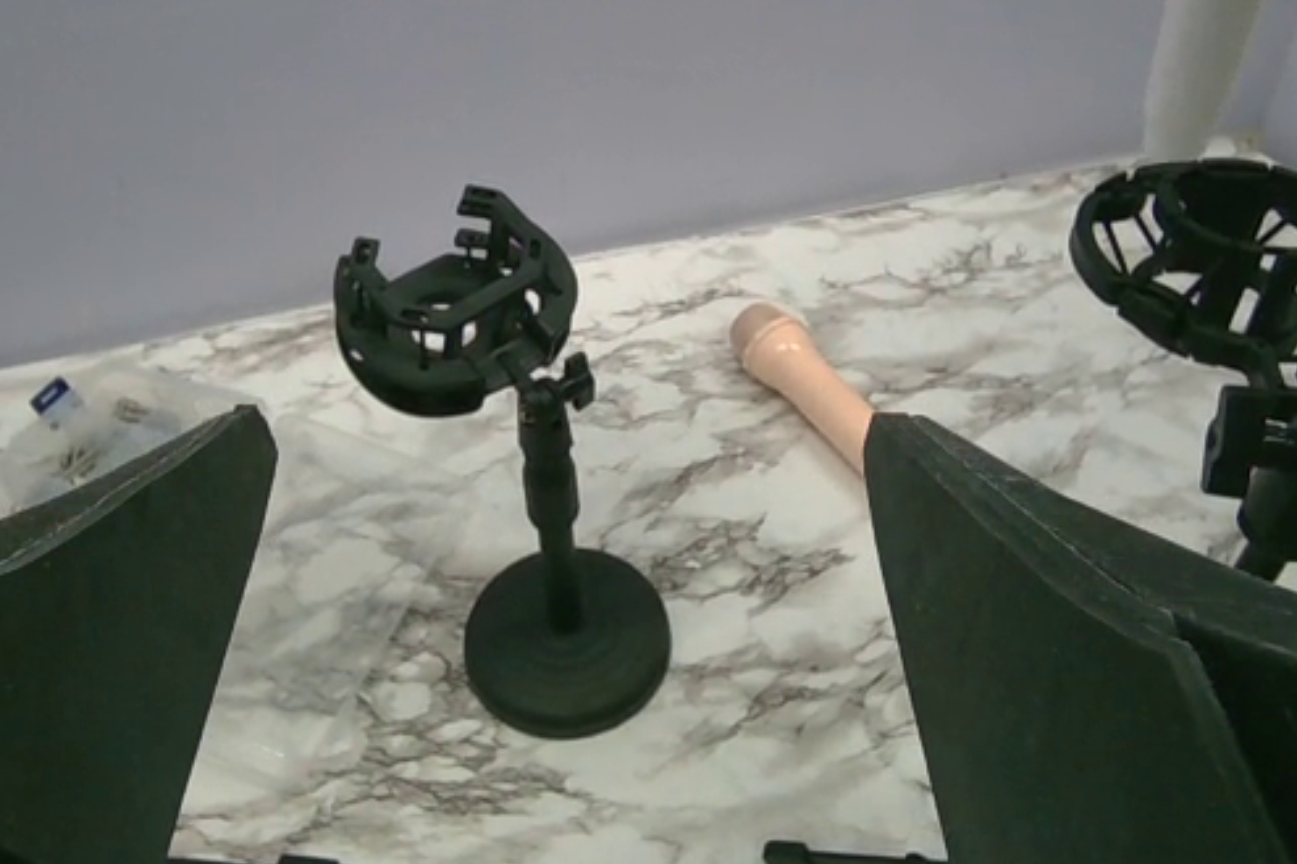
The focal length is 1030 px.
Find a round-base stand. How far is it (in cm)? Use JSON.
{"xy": [550, 681], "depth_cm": 51.4}
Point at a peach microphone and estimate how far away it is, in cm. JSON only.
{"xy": [773, 340], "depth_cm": 67.4}
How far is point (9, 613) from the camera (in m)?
0.084
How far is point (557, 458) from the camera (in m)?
0.449
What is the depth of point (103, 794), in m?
0.099
